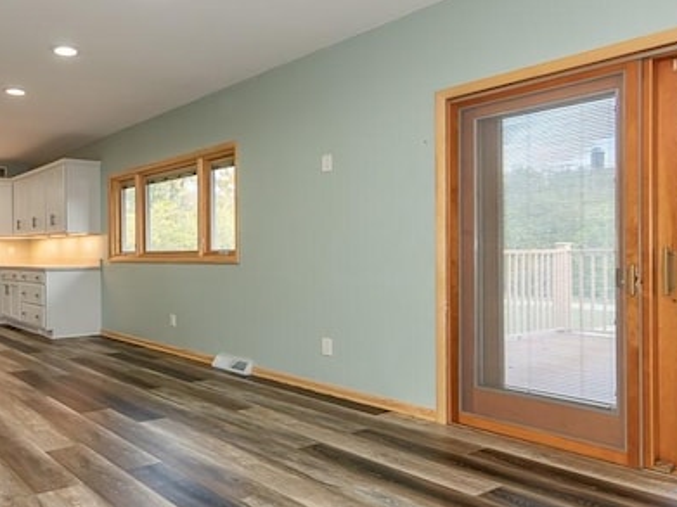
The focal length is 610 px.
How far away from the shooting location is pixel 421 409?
3753 mm

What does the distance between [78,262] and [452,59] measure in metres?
6.00

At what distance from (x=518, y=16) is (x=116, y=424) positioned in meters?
3.17

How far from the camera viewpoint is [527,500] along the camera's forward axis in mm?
2578

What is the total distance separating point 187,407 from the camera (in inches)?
153

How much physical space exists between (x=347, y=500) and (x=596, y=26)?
241 cm

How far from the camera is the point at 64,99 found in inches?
211

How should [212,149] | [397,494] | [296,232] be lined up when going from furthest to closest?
[212,149]
[296,232]
[397,494]

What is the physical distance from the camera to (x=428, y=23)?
3.67 m

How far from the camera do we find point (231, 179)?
213 inches

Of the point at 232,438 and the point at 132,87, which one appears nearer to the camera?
the point at 232,438

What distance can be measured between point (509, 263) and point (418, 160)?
0.80 m

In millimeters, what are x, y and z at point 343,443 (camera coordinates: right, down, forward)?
(14, 983, 3229)

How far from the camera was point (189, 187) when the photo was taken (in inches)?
233

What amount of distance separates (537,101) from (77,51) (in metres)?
3.04

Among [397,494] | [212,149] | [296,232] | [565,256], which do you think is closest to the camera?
[397,494]

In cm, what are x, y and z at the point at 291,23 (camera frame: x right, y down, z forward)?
(-30, -146, 380)

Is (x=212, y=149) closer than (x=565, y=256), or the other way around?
(x=565, y=256)

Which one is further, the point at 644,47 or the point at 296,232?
the point at 296,232

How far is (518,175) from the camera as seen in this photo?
3.43 m

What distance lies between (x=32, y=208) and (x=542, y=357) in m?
7.00

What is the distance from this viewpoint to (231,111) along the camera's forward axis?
17.0ft

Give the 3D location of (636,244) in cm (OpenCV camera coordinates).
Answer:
(134, -5, 297)
